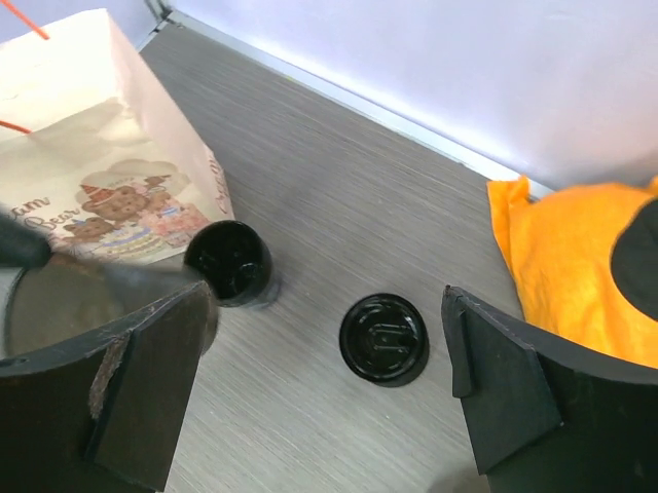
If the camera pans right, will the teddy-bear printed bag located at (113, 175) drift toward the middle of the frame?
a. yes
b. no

b

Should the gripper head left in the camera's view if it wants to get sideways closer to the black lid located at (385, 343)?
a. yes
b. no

b

